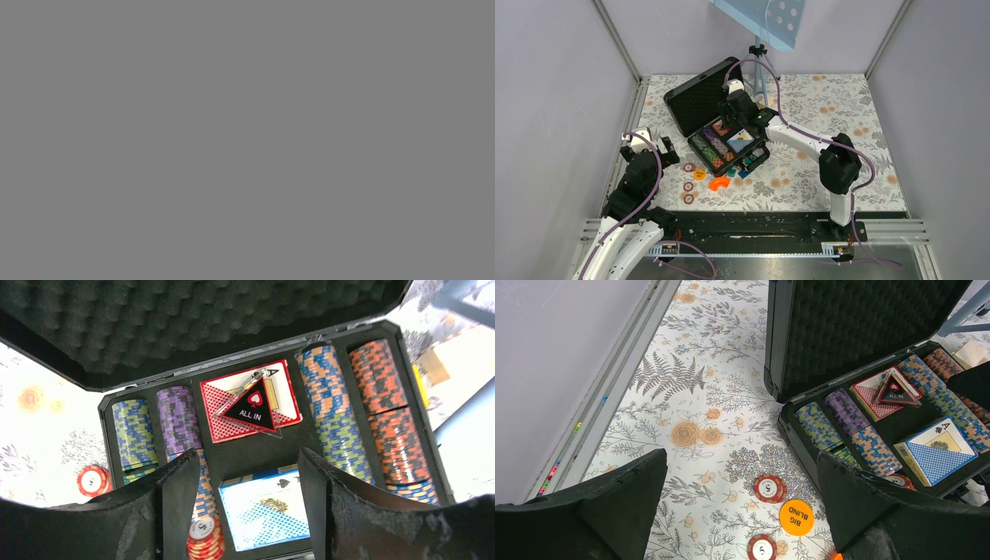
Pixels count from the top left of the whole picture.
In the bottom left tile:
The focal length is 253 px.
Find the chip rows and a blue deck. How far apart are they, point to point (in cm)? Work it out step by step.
Chip rows: at (330, 413), depth ≈ 23.6 cm
Blue deck: at (265, 513), depth ≈ 23.7 cm
Gap across the image ≈ 11.1 cm
Depth gap = 23.7 - 23.6 = 0.1 cm
Straight-line distance = sqrt(gap across the image^2 + depth gap^2) = sqrt(11.1^2 + 0.1^2) = 11.1 cm
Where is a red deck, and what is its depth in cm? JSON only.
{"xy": [216, 417], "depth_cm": 25.1}
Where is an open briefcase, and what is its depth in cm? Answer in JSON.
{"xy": [204, 320], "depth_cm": 23.8}
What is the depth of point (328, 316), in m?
0.25
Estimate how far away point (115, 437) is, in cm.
27.2
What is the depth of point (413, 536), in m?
0.05
